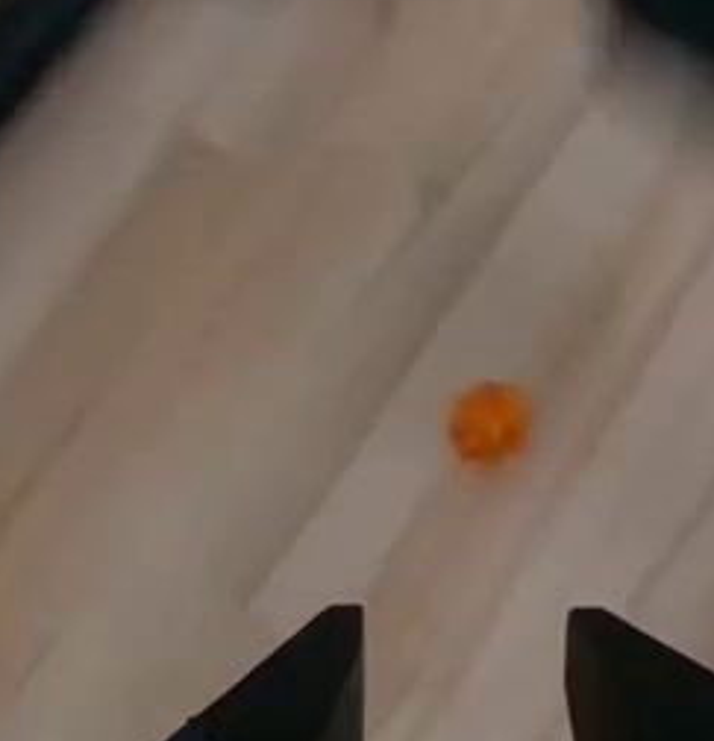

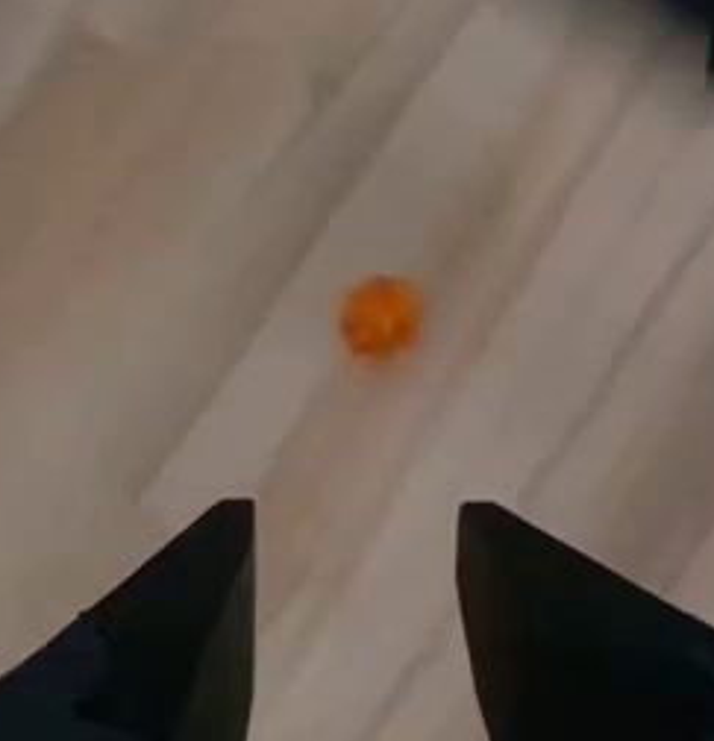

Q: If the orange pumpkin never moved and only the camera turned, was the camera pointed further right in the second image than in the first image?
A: Yes.
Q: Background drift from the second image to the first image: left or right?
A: Right.
